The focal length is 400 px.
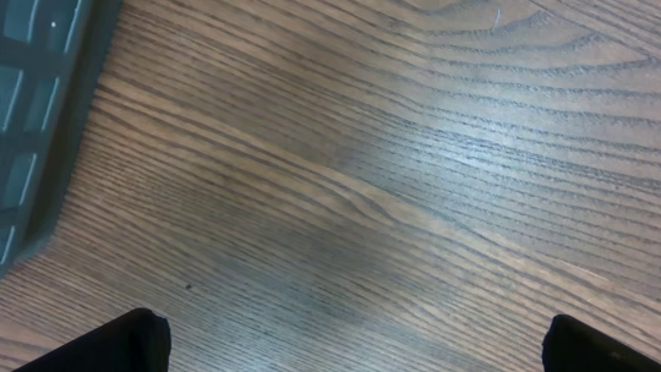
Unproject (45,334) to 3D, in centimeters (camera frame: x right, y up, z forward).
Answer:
(-17.3, -9.1, 24.9)

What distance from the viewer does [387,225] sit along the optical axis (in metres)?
0.224

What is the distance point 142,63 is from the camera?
22.6 cm

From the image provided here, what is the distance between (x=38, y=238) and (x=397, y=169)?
0.200 metres

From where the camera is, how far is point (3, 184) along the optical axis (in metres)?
0.173

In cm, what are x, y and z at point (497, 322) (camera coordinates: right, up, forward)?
(9.8, -8.0, 22.5)

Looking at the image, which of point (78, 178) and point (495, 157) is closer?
point (495, 157)

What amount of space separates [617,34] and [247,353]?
0.275 meters

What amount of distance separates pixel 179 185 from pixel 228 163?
0.031m

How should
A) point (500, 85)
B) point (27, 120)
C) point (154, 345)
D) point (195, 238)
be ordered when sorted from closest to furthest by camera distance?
point (154, 345) → point (27, 120) → point (500, 85) → point (195, 238)

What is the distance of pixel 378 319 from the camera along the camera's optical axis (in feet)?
0.756

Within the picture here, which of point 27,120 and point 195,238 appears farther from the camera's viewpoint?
point 195,238

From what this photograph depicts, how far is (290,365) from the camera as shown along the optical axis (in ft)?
0.780

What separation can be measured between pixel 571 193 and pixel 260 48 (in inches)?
7.49

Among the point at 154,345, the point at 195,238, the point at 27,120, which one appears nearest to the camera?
the point at 154,345

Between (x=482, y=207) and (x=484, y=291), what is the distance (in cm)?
4.9

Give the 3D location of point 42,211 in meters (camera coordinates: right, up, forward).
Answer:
(-0.151, -0.013, 0.215)

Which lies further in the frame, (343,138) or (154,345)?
(343,138)

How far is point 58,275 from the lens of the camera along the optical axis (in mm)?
244

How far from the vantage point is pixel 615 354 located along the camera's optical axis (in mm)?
69

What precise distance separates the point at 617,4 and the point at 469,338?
0.659ft

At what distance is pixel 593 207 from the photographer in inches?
8.41

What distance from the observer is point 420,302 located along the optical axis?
227 mm
